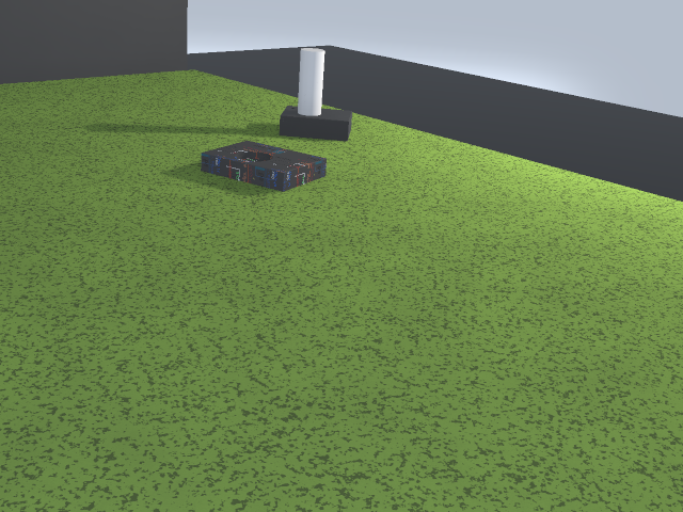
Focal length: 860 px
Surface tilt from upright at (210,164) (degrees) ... 0°
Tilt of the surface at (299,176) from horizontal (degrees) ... 90°
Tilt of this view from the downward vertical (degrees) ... 69°
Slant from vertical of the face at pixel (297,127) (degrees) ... 0°
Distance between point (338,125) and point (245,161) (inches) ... 7 inches
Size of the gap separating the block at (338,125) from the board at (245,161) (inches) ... 4 inches
